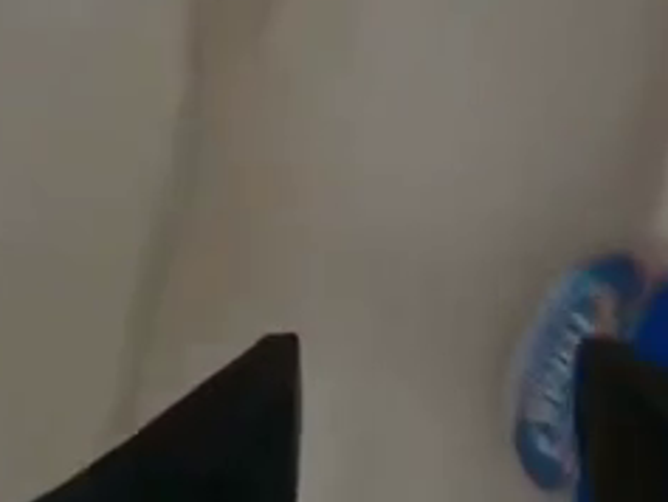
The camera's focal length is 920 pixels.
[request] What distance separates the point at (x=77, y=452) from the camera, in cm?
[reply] That's 25.9 cm.
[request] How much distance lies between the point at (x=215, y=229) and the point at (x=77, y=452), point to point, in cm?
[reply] The distance is about 7.3 cm.
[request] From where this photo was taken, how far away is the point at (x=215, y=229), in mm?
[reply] Estimated at 258 mm.
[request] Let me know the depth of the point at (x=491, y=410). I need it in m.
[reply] Its depth is about 0.267 m.
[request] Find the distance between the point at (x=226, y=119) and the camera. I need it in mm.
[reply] It's roughly 257 mm from the lens.
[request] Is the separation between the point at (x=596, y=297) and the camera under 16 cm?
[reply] No
